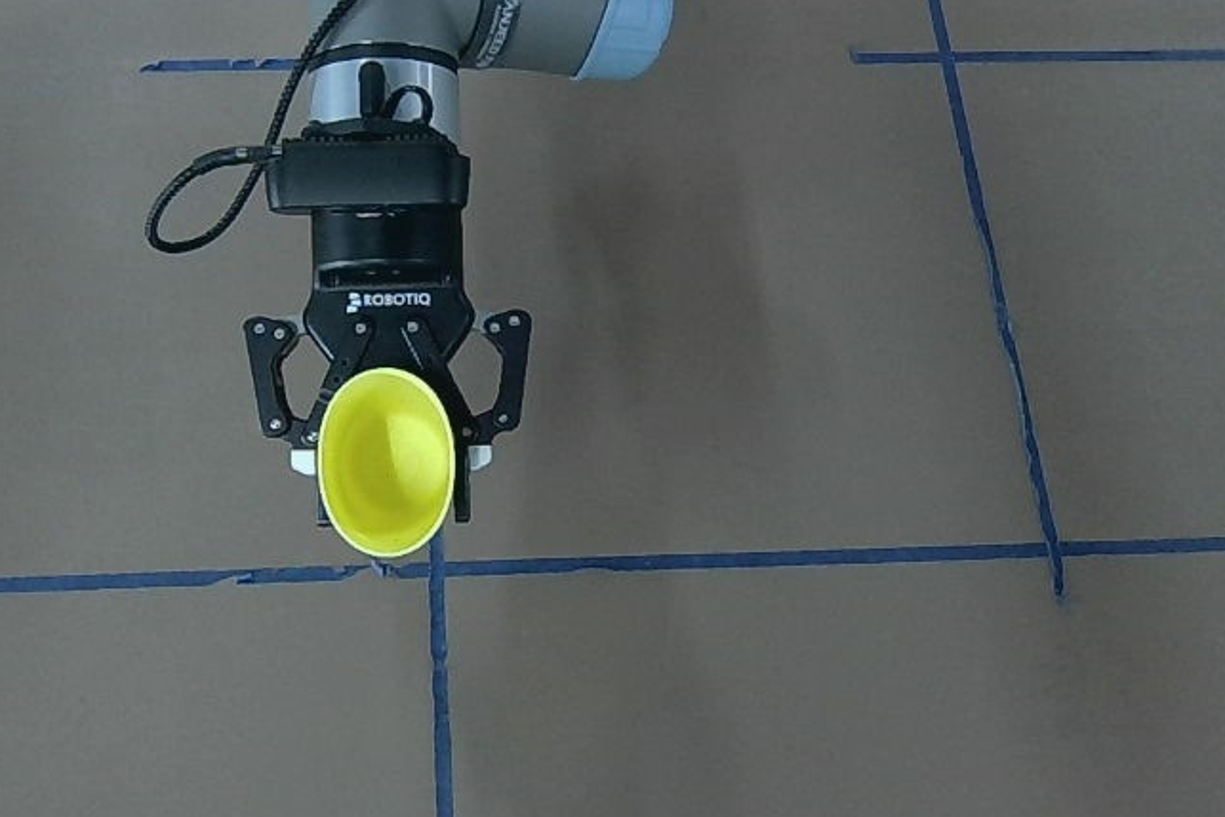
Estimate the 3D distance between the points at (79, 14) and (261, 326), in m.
0.498
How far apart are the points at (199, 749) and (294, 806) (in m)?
0.066
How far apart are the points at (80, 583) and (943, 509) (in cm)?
55.7
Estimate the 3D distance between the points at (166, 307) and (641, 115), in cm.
37.4
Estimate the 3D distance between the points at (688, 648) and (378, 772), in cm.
20.3
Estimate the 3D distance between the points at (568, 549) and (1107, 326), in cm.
41.9
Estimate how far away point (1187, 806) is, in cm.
79.2
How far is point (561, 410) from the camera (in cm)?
88.6
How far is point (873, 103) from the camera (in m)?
1.002
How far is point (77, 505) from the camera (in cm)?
84.3
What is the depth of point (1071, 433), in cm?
89.1
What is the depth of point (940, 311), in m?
0.925
